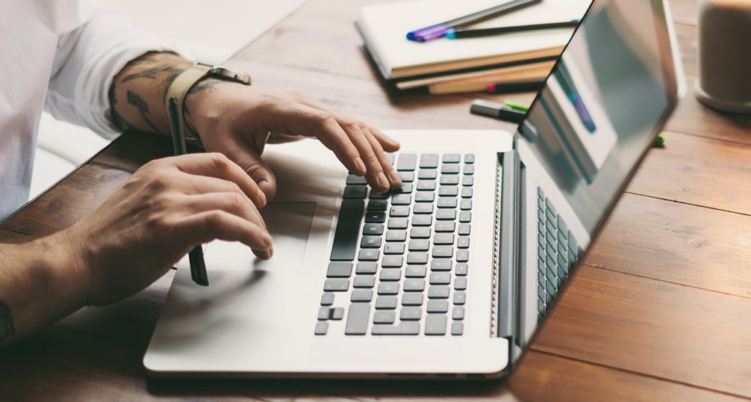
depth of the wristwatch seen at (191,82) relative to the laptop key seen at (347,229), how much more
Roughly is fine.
The wristwatch seen at (191,82) sits 154 millimetres further back.
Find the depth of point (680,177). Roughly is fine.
Maybe 1009 millimetres.
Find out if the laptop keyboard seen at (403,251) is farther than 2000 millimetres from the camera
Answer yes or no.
no
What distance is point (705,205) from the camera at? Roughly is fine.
974 millimetres from the camera.
